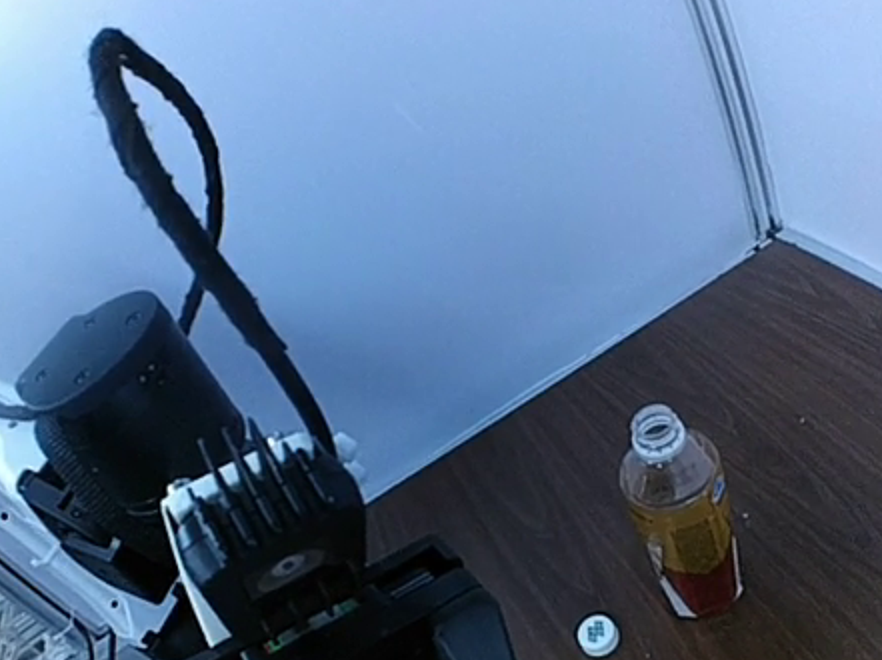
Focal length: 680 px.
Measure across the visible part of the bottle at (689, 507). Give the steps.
Real size ≈ 6.0 cm
Opposite edges: (636, 525), (727, 495)
Size in the image = √((727 - 636)² + (525 - 495)²) = 96 px
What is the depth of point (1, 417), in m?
0.29
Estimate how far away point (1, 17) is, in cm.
40.8
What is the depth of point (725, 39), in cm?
62.9
